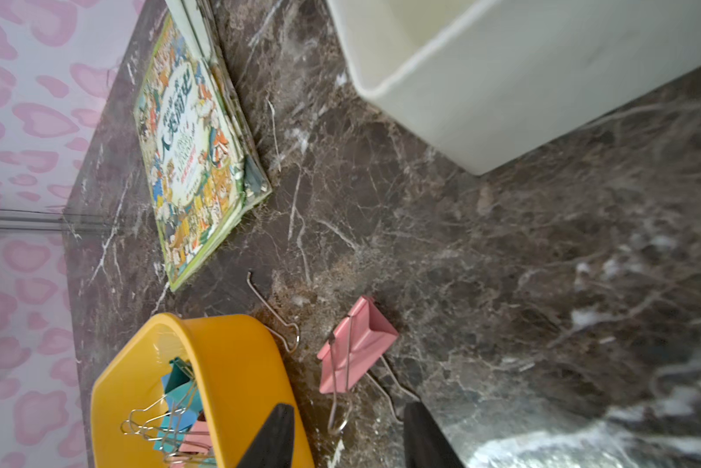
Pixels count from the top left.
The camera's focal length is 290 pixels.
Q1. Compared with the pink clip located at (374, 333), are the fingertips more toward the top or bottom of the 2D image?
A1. bottom

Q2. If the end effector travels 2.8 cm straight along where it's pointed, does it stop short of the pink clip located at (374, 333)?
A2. yep

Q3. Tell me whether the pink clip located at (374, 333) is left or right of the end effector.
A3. right

